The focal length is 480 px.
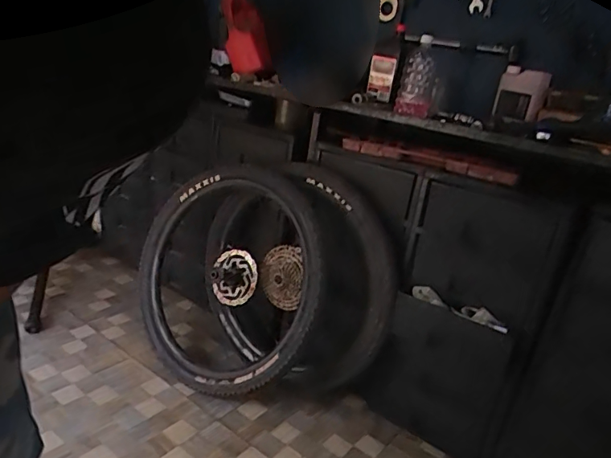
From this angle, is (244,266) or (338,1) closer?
(244,266)

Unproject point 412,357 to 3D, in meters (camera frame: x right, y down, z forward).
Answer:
(0.280, 0.337, 1.268)

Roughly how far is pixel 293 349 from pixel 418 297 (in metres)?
0.352

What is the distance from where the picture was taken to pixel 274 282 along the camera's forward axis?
1446 millimetres

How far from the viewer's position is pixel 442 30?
4.598 feet

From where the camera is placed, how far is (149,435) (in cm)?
124.7

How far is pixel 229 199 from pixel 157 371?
0.584 metres

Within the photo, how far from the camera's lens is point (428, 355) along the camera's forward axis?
1238 mm

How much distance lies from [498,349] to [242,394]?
69.8 centimetres

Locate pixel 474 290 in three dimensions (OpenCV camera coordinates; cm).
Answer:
(40.5, 14.7, 115.5)

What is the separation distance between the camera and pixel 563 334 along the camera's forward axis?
3.502 feet

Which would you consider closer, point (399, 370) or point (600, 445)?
point (600, 445)

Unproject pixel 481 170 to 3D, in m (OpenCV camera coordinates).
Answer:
(0.419, -0.139, 1.151)

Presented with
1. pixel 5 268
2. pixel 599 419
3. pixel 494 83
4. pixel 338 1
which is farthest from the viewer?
pixel 338 1

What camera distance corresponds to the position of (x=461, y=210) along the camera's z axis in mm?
1138

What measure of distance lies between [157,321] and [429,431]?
87.4 centimetres

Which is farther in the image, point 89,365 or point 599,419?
point 89,365

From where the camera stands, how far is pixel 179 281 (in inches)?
73.05

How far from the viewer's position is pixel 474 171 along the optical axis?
1.157 m

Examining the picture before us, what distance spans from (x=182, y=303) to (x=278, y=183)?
700mm

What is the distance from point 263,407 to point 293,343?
0.262m

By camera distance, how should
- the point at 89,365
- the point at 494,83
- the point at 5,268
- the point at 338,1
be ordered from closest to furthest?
the point at 5,268 → the point at 494,83 → the point at 89,365 → the point at 338,1

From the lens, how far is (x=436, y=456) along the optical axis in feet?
4.355
